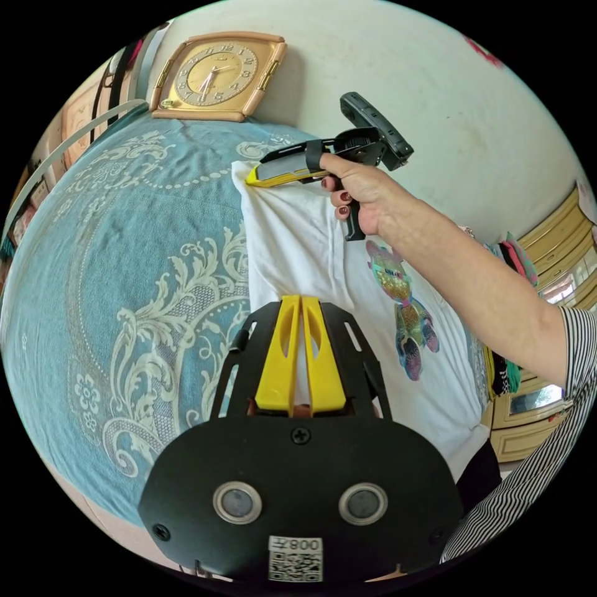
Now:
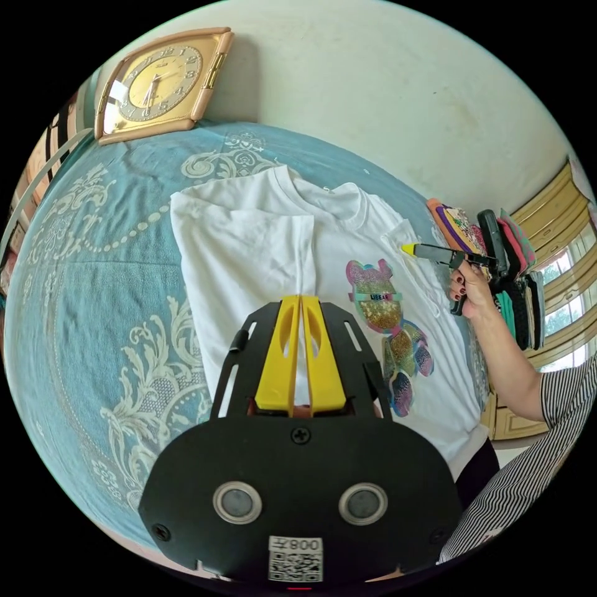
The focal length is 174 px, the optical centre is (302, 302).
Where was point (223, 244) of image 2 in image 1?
[274, 203]
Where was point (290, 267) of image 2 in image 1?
[324, 228]
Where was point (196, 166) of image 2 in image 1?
[249, 150]
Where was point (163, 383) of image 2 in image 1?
[204, 290]
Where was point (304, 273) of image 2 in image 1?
[334, 235]
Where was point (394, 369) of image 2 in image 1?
[405, 333]
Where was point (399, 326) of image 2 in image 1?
[408, 300]
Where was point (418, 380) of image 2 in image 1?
[426, 353]
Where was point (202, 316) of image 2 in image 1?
[255, 243]
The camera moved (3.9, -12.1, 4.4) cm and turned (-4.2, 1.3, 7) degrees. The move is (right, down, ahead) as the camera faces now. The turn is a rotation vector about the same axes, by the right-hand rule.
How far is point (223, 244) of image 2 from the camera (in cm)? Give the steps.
Same point in image 1: (274, 203)
Lens distortion: too large to triangulate
Depth by eye ≈ 25.6 cm
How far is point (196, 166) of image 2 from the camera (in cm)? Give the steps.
Same point in image 1: (249, 150)
Lens distortion: too large to triangulate
Depth by eye ≈ 30.1 cm
